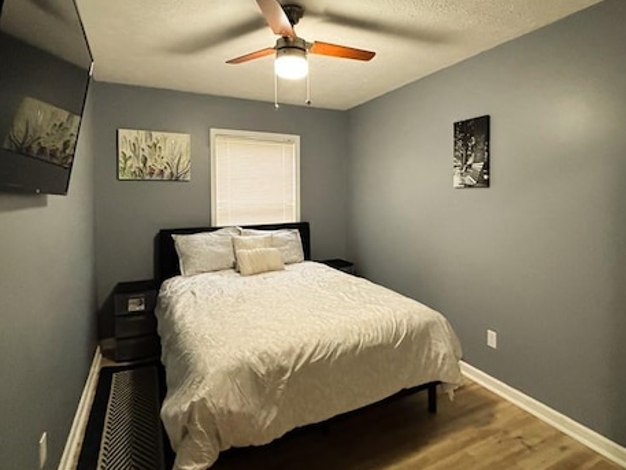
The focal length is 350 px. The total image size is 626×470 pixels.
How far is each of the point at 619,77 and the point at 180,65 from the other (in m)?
2.96

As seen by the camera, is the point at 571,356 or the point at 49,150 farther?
the point at 571,356

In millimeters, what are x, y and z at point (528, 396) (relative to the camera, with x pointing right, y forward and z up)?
(1452, 2412, -1065)

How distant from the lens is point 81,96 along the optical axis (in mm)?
1560

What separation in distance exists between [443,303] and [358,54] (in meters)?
2.15

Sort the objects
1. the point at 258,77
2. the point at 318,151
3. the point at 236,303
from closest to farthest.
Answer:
the point at 236,303, the point at 258,77, the point at 318,151

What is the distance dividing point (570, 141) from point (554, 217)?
0.47 meters

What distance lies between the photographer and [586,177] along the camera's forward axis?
76.2 inches

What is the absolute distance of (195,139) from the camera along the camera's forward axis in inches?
140

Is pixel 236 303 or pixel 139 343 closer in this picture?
pixel 236 303

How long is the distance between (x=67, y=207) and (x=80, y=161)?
20.5 inches

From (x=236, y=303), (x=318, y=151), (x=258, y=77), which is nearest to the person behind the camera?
(x=236, y=303)

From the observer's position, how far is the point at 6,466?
3.99 feet

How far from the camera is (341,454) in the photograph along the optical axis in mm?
2081

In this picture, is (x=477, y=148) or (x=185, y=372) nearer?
(x=185, y=372)

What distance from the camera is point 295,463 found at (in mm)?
2026

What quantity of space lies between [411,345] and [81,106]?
211 centimetres

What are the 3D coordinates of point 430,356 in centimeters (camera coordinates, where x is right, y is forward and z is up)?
(71, 215, -71)

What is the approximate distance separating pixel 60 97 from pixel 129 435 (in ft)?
6.34

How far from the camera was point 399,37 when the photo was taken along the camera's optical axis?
2241 mm

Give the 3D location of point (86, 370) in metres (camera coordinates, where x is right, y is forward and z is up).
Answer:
(-1.64, 2.74, -0.96)

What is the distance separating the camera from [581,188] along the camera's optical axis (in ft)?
6.46

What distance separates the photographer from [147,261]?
11.7 ft
